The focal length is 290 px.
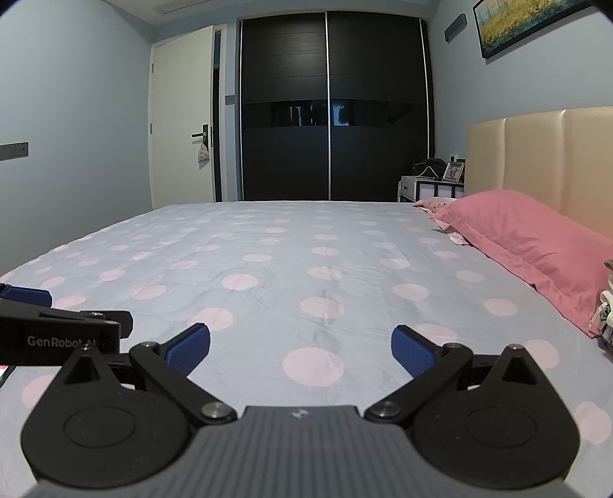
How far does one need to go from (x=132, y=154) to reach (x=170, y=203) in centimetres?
61.7

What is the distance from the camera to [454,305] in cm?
44.4

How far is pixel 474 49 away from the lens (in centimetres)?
123.0

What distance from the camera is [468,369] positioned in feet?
0.246

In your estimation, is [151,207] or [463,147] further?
[151,207]

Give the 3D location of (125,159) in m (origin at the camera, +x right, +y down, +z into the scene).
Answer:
(-1.580, -0.876, 2.098)

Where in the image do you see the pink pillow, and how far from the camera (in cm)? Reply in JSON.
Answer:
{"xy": [528, 238], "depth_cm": 56.6}

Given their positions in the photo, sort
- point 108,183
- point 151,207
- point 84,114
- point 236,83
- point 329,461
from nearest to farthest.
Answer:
point 329,461
point 84,114
point 108,183
point 236,83
point 151,207

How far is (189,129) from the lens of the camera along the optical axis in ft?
7.384

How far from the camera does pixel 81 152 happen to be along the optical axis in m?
1.559

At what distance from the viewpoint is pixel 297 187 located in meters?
2.488

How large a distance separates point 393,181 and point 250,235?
6.039 feet

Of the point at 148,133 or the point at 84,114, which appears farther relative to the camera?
the point at 148,133

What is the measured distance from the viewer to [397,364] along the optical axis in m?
0.315

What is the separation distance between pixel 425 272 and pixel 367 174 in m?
1.958

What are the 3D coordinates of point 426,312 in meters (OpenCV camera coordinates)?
(0.200, 0.087, 0.431)

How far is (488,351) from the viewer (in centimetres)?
31.5

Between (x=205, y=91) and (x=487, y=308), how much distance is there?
258.9cm
